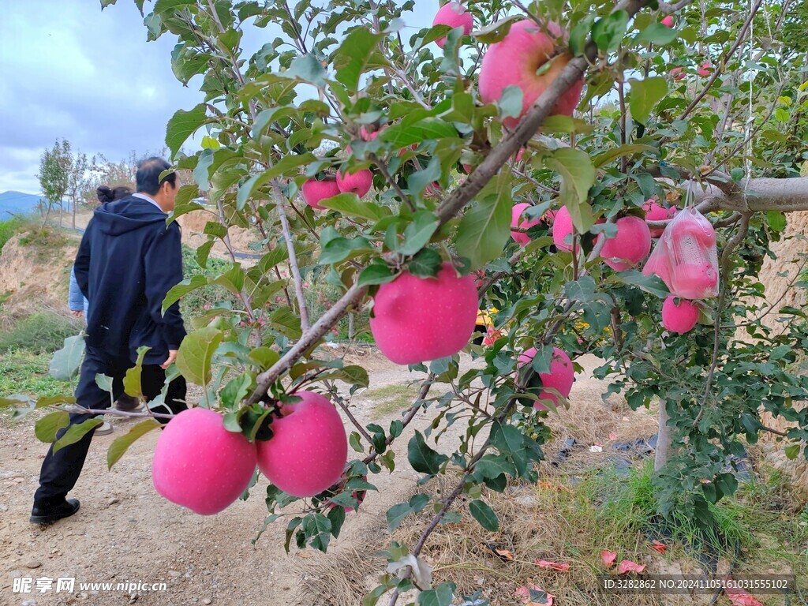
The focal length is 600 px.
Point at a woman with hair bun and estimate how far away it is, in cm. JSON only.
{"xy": [84, 304], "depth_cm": 340.8}
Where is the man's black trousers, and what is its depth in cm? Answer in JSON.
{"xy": [94, 399], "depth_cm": 270.7}
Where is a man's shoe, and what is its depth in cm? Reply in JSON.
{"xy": [54, 511], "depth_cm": 290.2}
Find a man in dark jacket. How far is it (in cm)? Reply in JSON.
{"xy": [121, 319], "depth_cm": 281.0}
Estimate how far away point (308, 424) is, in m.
1.132
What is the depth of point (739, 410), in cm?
201.3
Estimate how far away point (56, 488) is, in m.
2.814
